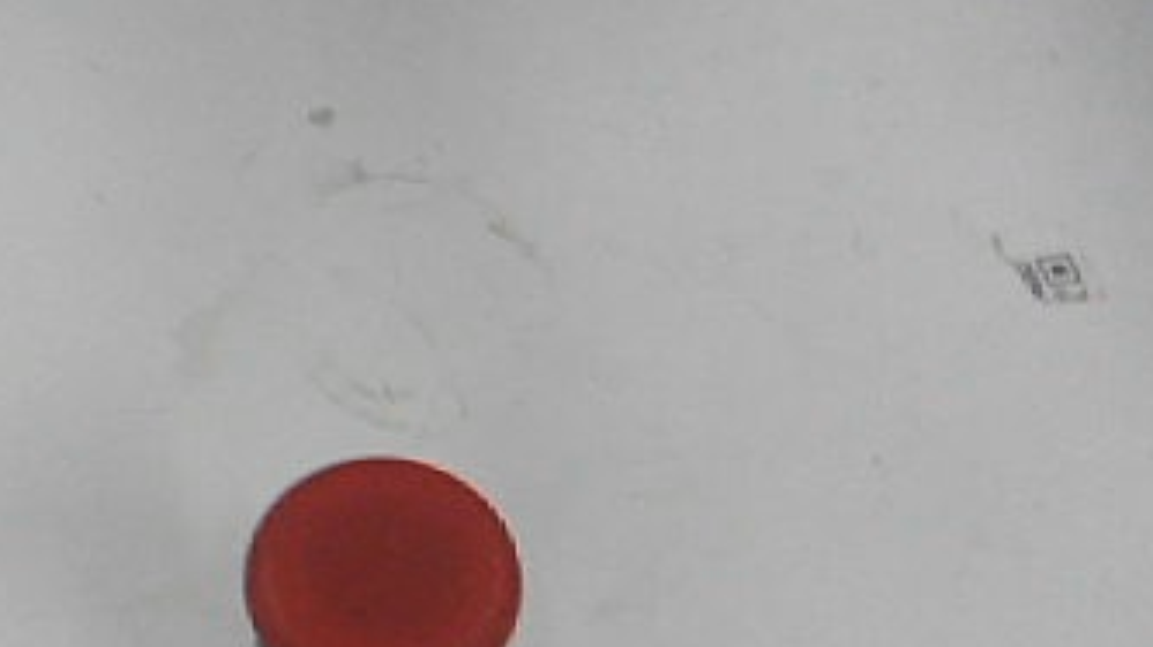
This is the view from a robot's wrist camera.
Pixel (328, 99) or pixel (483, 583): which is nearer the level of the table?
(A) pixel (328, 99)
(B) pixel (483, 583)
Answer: A
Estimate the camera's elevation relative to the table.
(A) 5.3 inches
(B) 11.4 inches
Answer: B
